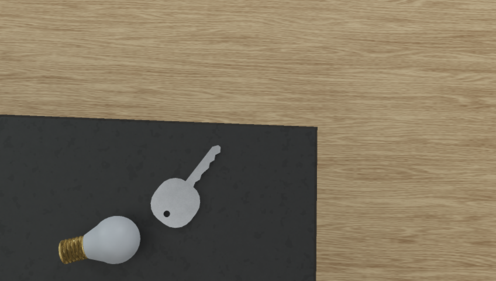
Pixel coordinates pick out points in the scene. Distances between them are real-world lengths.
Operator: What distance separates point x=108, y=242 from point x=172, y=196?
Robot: 4.6 centimeters.
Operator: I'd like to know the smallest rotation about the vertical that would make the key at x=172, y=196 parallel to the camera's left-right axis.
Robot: 53 deg.
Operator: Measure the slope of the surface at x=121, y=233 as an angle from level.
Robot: 33 deg.
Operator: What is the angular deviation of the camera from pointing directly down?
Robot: 10 deg.
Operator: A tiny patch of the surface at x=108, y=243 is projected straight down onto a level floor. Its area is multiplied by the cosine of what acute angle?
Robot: 6 deg.
